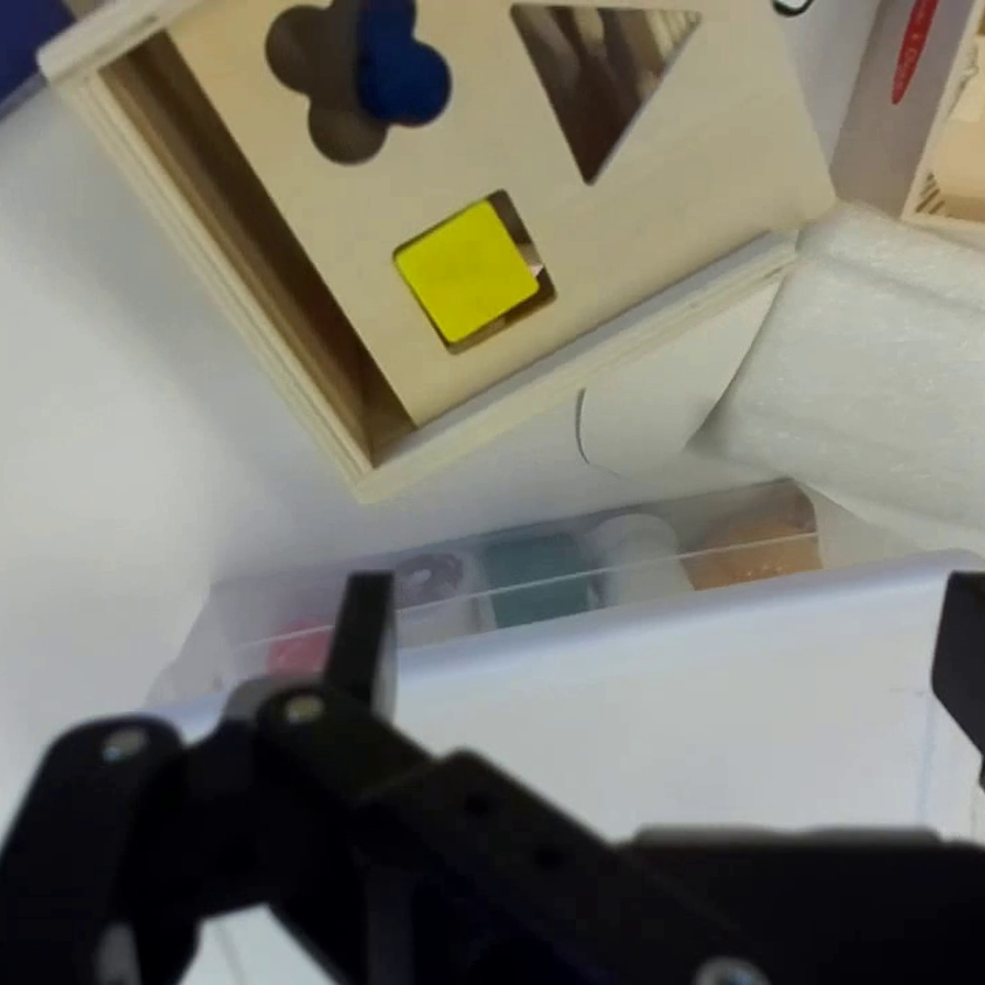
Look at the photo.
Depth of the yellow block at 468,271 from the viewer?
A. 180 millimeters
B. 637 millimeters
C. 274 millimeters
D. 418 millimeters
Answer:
C
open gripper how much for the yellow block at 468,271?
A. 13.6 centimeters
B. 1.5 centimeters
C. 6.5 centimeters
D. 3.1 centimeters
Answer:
D
